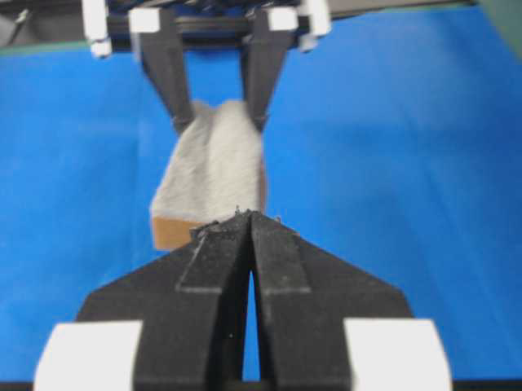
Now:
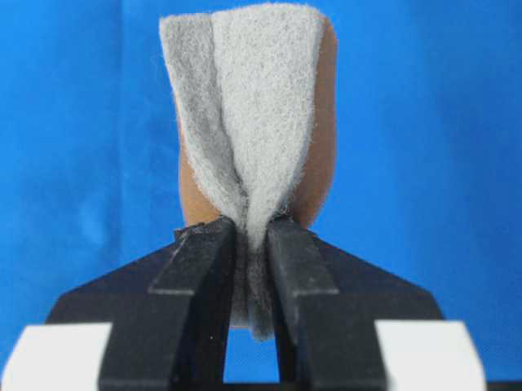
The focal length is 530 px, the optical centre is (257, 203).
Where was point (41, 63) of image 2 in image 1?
[77, 188]
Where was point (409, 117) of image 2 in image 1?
[342, 215]
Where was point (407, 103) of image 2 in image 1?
[341, 206]
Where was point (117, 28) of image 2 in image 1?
[133, 166]
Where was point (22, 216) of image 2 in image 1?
[54, 287]
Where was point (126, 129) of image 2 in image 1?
[137, 228]
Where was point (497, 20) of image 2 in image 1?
[403, 154]
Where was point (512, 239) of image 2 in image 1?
[421, 290]
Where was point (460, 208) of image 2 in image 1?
[382, 272]
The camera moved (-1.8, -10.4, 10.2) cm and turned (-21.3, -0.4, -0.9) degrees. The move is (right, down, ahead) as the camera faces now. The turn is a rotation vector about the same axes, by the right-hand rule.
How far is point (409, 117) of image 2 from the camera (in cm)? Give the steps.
Same point in image 1: (342, 215)
Lens distortion: small
Without the rotation = (342, 215) rotated by (21.3, 0.4, 0.9) degrees = (353, 11)
Disparity in y = 11 - 117 = -106 px
Pixels from centre = 11 - 203 = -192 px
Depth = (focal length · move down - pixels from centre · move ahead) / disparity = (530 · (-10.4) - (-192) · 10.2) / (-106) = (-5512 - (-1958.4)) / (-106) = -3553.6 / (-106) = 33.5 cm
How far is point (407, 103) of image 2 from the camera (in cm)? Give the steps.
Same point in image 1: (341, 206)
Lens distortion: small
Without the rotation = (341, 206) rotated by (21.3, 0.4, 0.9) degrees = (352, 1)
Disparity in y = 1 - 103 = -102 px
Pixels from centre = 1 - 203 = -202 px
Depth = (focal length · move down - pixels from centre · move ahead) / disparity = (530 · (-10.4) - (-202) · 10.2) / (-102) = (-5512 - (-2060.4)) / (-102) = -3451.6 / (-102) = 33.8 cm
